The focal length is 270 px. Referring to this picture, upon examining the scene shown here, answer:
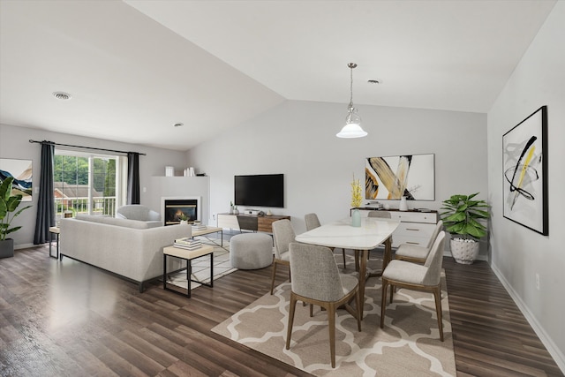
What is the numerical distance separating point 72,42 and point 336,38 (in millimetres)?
3060

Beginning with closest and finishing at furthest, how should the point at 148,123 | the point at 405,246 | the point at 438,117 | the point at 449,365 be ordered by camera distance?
the point at 449,365, the point at 405,246, the point at 438,117, the point at 148,123

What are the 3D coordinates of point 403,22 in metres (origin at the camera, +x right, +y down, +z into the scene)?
(0.96, -1.32, 2.17)

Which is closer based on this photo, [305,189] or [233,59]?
[233,59]

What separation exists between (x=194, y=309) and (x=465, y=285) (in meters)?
3.24

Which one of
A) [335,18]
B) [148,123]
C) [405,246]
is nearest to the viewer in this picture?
[335,18]

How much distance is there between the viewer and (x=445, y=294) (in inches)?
123

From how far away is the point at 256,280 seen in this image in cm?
362

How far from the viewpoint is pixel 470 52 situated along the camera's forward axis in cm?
246

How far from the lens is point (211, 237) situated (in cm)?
633

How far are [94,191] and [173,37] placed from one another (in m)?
4.87

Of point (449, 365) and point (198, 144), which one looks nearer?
point (449, 365)

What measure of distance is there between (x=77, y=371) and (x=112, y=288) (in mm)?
1614

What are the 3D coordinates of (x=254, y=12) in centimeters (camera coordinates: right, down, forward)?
(-25, -161, 249)

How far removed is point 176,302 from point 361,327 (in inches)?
75.3

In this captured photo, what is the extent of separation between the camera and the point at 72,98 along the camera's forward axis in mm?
4387

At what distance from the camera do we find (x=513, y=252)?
3.03m

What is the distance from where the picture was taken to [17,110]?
4.55m

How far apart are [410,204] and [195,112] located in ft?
15.3

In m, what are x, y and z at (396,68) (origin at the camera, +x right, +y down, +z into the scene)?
(1.31, -1.37, 3.11)

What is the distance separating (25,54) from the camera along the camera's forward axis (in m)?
3.27

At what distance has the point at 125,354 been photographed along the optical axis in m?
2.03

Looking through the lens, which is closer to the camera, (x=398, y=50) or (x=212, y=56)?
(x=398, y=50)
